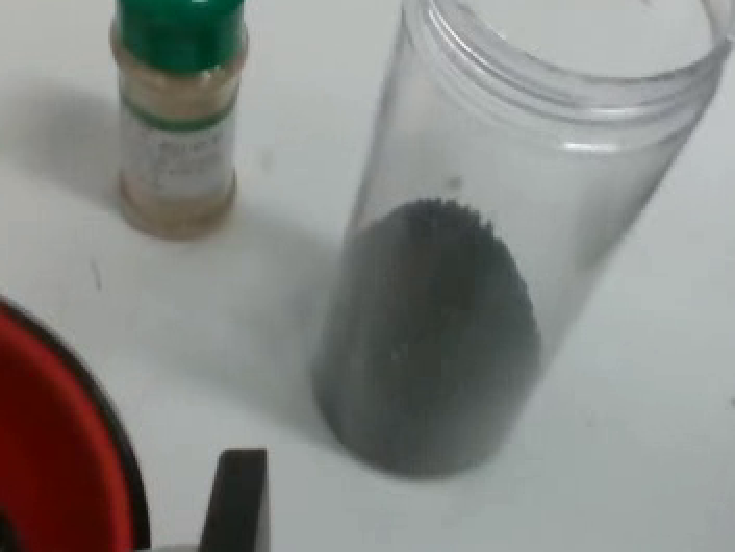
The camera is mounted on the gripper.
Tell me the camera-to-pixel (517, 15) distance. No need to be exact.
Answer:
24 cm
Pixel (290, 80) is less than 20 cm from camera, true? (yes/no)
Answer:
No
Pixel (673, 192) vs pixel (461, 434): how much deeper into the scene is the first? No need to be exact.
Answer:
9 cm
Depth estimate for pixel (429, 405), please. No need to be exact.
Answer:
33 cm
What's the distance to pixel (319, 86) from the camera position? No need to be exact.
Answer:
44 cm
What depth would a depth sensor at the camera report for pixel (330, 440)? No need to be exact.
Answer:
37 cm
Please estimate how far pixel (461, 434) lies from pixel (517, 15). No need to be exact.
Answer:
14 cm
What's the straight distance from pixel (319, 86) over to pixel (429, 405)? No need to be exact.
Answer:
15 cm
